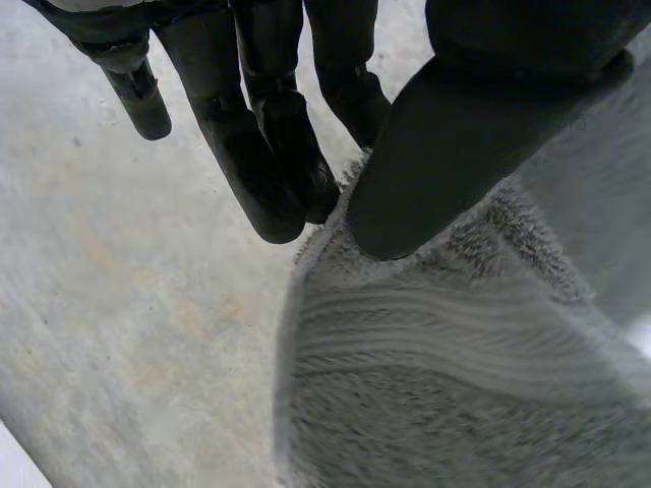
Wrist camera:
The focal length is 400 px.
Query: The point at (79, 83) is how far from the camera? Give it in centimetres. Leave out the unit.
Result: 61.0
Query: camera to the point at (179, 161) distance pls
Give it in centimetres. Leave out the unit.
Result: 60.2
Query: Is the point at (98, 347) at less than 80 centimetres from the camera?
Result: yes
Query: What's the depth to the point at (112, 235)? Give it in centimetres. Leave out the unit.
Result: 58.0
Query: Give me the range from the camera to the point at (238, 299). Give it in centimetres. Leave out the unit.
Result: 58.1
